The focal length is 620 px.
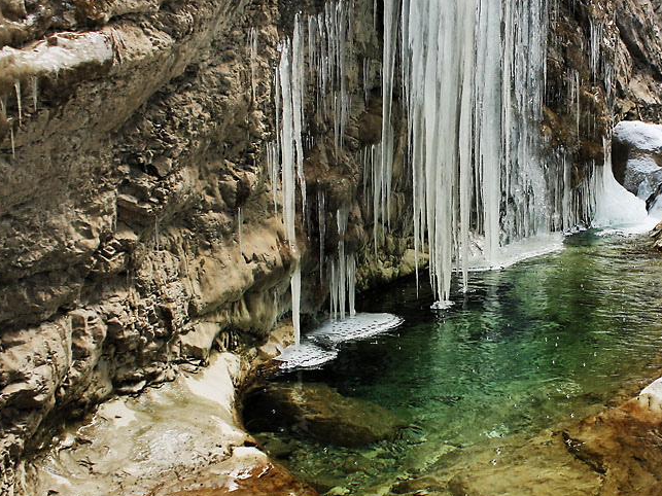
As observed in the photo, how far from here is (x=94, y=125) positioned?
5239 mm

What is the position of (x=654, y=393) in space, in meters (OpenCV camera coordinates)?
(2.95, 1.33, 5.45)

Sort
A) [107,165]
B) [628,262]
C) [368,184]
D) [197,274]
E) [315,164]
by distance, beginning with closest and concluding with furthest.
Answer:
1. [107,165]
2. [197,274]
3. [315,164]
4. [368,184]
5. [628,262]

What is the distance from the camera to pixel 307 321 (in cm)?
945

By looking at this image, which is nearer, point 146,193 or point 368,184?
point 146,193

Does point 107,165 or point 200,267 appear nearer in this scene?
point 107,165

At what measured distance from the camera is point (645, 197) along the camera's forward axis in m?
20.4

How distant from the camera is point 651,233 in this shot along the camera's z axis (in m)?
17.2

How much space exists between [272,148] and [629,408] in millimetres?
4988

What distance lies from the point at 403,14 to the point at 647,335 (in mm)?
5913

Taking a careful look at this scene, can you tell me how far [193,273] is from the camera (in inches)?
271

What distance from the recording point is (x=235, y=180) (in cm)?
734

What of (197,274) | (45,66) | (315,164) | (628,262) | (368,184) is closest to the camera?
(45,66)

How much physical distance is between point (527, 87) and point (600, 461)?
1454 cm

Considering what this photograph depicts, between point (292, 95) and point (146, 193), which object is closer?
point (146, 193)

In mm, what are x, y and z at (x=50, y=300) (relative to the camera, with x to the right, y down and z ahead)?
(-2211, 415, 5114)

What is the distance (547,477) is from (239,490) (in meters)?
2.34

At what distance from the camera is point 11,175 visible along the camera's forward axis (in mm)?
4531

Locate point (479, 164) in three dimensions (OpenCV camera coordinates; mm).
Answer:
(3535, -2000, 14356)

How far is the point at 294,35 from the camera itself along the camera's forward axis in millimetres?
7885

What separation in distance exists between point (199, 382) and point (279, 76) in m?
3.79

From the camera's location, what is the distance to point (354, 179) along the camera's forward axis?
370 inches

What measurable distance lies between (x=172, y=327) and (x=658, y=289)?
340 inches
